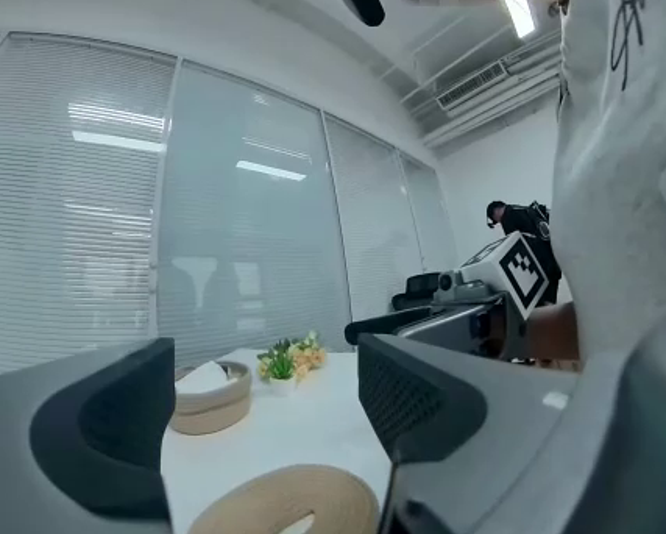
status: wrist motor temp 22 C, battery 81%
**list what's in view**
A white table with a beige basket, a small potted plant with flowers and a round tan item, plus a second gripper with a marker cube, glass panels with blinds, and people.

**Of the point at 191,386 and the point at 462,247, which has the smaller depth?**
point at 191,386

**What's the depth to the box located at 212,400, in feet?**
1.2

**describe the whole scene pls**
The camera looks between two open gripper jaws at a white table with a beige basket, a small potted plant with flowers and a round tan item. Someone in light clothing stands close on the right next to another gripper with a black and white marker cube, and a person in black with a cap is further back. Behind the table are large glass panels with blinds, with pipes and lights on the ceiling.

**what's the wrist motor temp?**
The wrist motor temp is 22 C.

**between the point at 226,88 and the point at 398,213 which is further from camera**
point at 398,213

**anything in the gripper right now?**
Nothing, the jaws are open and empty.

